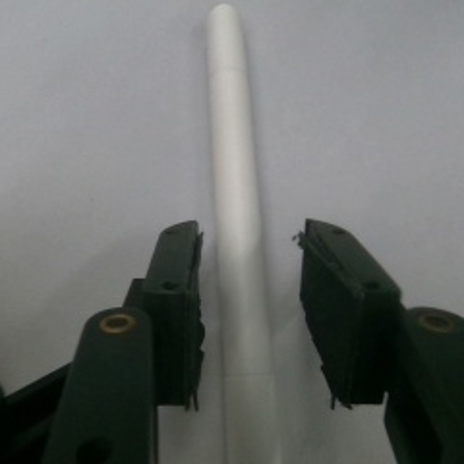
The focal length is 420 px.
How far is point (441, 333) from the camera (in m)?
0.065
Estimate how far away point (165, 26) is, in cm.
15.4
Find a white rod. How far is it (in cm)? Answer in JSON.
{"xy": [250, 414], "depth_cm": 9.7}
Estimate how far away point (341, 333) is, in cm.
7.7
